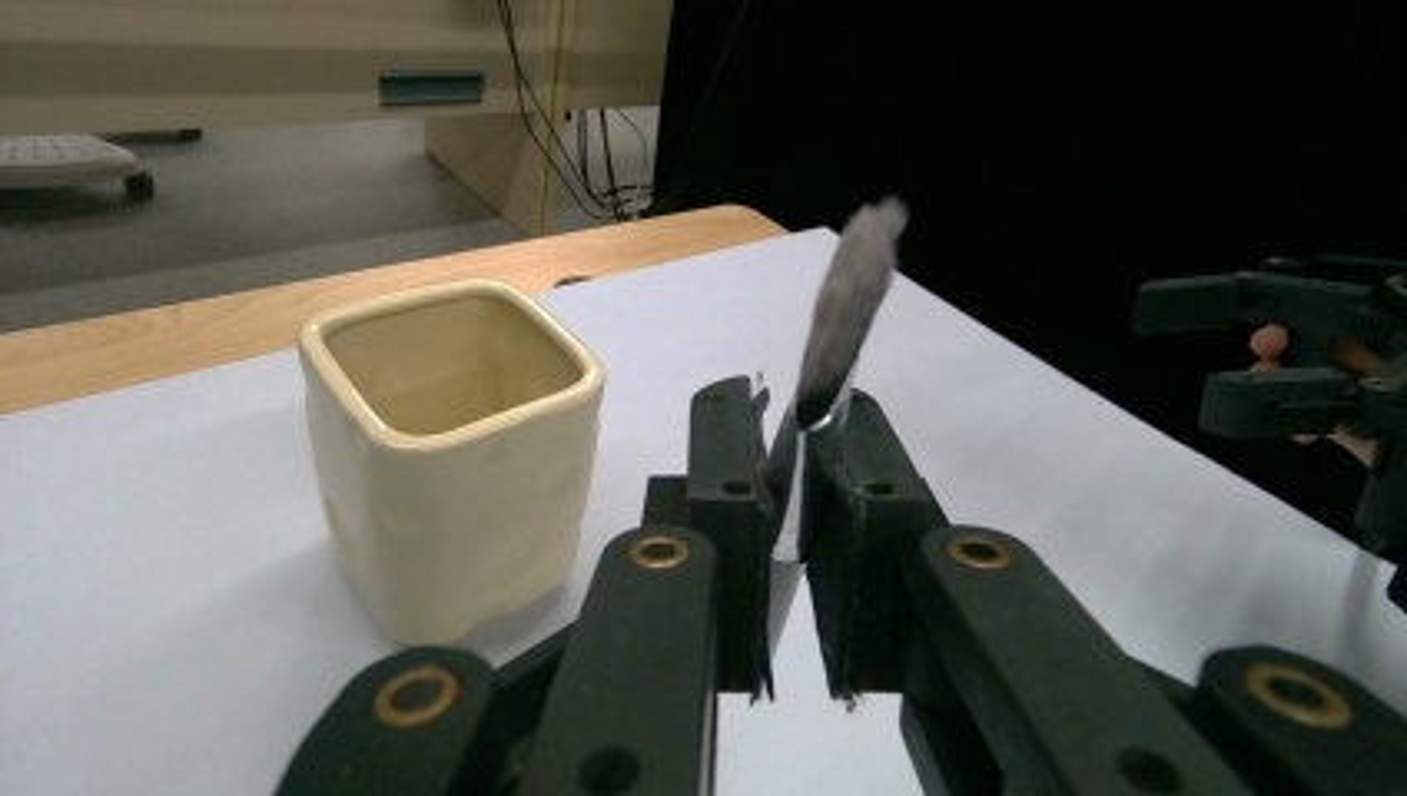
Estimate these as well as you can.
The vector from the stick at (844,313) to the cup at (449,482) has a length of 16.0cm.
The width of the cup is 9.8cm.
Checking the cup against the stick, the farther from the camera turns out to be the cup.
